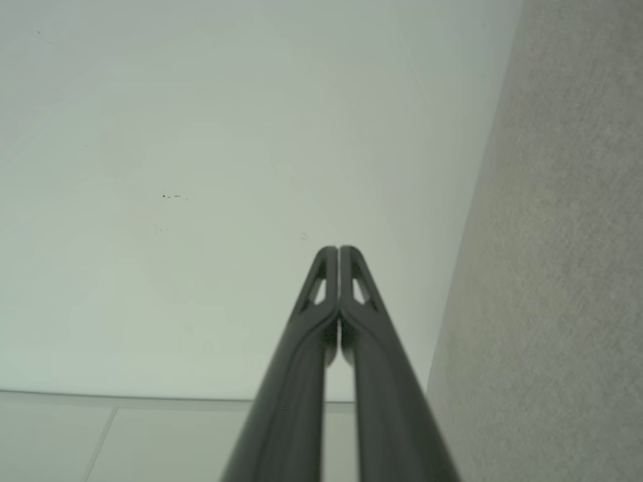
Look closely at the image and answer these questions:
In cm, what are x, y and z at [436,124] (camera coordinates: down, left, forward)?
(-16.6, -16.3, 50.2)

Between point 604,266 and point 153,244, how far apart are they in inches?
24.62

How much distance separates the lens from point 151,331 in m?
0.739

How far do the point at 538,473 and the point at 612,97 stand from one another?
0.238m

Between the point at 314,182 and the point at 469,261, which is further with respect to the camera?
the point at 314,182

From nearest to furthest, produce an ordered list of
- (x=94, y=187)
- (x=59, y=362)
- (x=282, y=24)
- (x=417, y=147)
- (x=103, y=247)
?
(x=282, y=24) → (x=417, y=147) → (x=94, y=187) → (x=103, y=247) → (x=59, y=362)

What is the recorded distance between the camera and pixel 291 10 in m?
0.444

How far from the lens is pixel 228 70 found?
0.481 metres

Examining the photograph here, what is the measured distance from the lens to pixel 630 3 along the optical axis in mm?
155

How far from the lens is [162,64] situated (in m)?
0.480

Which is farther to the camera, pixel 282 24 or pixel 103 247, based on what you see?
pixel 103 247

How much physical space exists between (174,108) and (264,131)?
0.417ft

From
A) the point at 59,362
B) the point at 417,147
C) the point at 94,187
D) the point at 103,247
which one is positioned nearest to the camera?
the point at 417,147

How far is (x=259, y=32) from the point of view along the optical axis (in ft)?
1.503

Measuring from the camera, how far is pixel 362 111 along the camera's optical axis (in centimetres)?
49.8

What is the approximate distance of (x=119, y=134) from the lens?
1.738ft

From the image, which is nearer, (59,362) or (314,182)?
(314,182)

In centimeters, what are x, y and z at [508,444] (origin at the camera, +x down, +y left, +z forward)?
(16.0, -14.7, 27.5)

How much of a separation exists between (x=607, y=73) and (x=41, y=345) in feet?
3.250

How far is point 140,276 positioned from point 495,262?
60.4cm

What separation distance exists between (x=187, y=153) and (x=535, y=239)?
1.560ft

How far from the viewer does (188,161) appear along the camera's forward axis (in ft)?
1.789

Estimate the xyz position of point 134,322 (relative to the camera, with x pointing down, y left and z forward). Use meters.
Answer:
(0.163, 0.371, 0.728)
